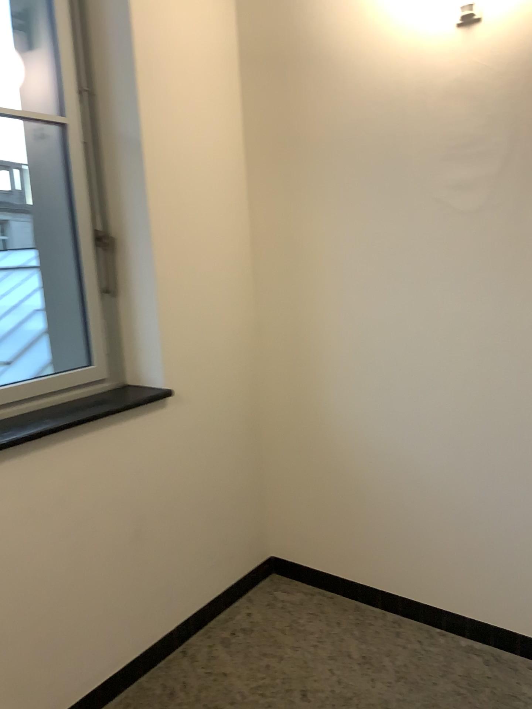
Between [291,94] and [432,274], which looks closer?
[432,274]

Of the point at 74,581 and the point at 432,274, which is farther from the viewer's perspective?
the point at 432,274

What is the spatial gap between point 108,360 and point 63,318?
0.96 ft

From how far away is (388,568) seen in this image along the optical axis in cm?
260

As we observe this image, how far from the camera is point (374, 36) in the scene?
2.23 metres

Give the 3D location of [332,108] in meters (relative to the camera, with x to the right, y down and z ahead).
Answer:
(0.27, -0.97, 2.39)

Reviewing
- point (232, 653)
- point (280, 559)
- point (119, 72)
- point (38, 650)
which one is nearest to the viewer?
point (38, 650)

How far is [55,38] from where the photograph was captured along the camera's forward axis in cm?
218

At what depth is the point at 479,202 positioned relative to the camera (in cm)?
211

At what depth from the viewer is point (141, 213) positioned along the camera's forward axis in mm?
2246

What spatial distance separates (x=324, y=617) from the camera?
2592mm

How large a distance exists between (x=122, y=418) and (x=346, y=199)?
1.25 m

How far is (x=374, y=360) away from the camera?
2.47 meters

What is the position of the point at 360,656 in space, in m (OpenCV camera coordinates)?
(0.38, 1.23, 2.34)

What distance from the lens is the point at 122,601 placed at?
7.34 feet

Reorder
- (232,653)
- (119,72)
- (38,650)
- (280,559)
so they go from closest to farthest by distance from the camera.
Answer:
1. (38,650)
2. (119,72)
3. (232,653)
4. (280,559)

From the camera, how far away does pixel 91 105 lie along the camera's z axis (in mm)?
2309

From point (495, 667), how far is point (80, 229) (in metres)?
2.29

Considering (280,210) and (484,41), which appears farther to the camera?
(280,210)

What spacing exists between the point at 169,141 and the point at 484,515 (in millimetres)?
1908

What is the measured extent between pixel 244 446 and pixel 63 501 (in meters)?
1.02

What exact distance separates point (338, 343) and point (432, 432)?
1.77ft

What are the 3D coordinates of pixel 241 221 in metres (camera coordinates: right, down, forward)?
(-0.11, -0.58, 2.72)
